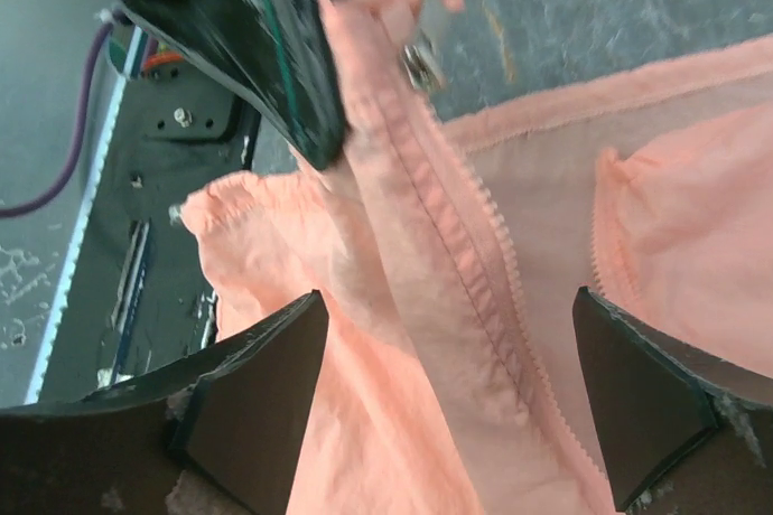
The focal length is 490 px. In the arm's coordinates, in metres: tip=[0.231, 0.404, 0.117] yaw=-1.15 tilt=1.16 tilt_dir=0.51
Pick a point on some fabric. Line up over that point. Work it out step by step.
Fabric: pixel (748, 232)
Where the gripper would land: (449, 302)
Offset right in the picture ≈ 0.122 m
Offset up in the picture ≈ 0.043 m
Picture right, in the arm's axes = (cos(yaw), sin(yaw)) = (cos(-1.15), sin(-1.15)) = (0.408, -0.913)
Picture up, in the arm's axes = (-sin(yaw), cos(yaw)) = (0.913, 0.408)
Move = offset right × picture right + offset up × picture up = 0.122 × (0.408, -0.913) + 0.043 × (0.913, 0.408) = (0.089, -0.094) m
Goal = tip + move = (0.231, 0.404) + (0.089, -0.094) = (0.320, 0.310) m
Distance to move = √(0.089² + (-0.094)²) = 0.129 m
Lined up to begin with (within 0.02 m)? 0.129 ≥ 0.02, so no
